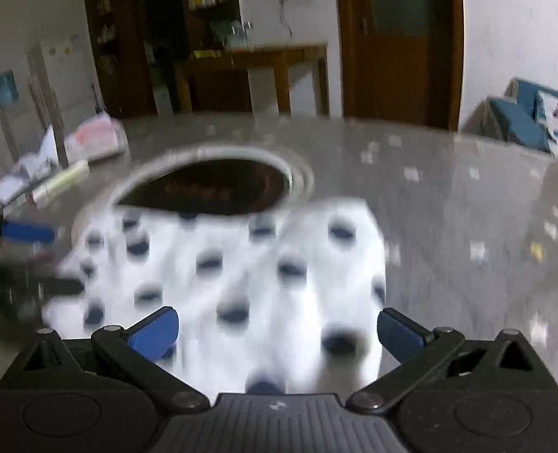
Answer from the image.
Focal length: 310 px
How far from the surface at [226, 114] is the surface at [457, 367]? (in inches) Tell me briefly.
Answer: Between the surface at [457, 367] and the surface at [226, 114], the distance is 27.9 inches.
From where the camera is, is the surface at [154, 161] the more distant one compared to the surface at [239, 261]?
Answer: Yes.
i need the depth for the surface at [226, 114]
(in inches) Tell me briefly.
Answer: The surface at [226, 114] appears at a camera distance of 27.0 inches.
